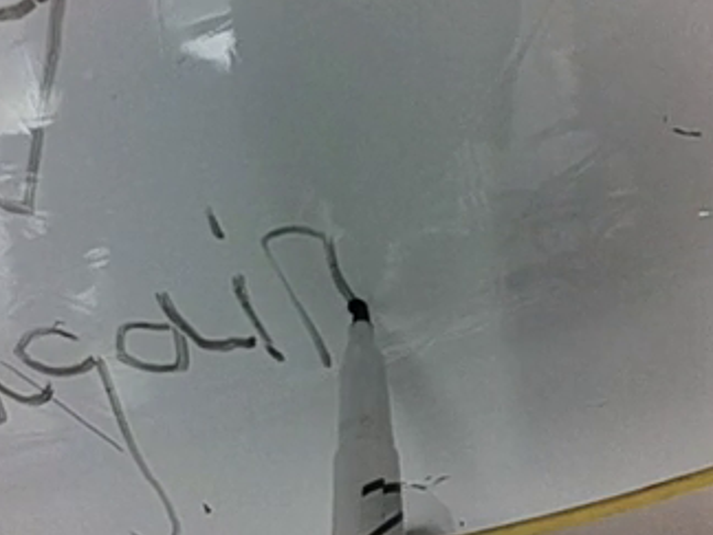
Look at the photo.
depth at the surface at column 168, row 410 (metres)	0.16
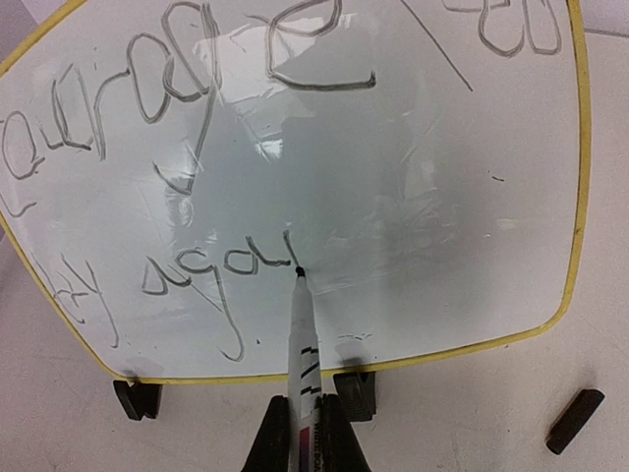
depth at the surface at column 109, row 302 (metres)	0.17
